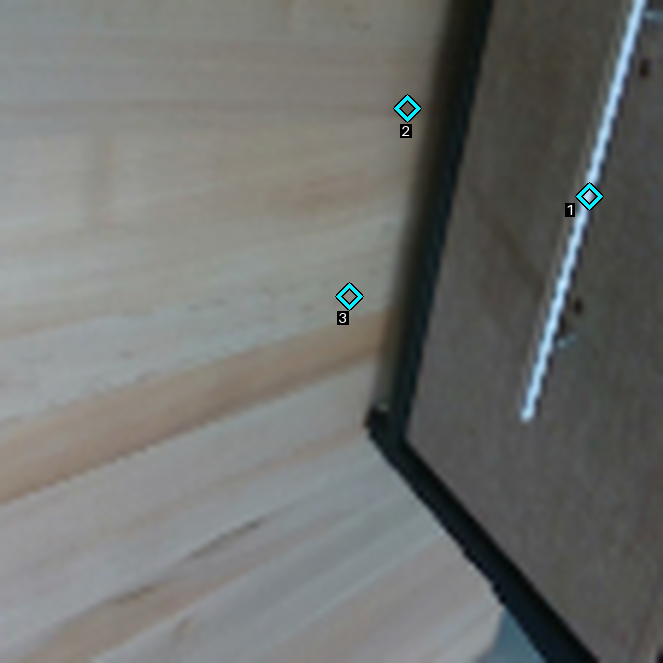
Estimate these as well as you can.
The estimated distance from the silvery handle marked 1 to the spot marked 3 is 16.2cm.
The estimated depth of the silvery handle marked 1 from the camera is 42.5cm.
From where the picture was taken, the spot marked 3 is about 50.0cm away.
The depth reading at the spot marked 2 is 47.7cm.
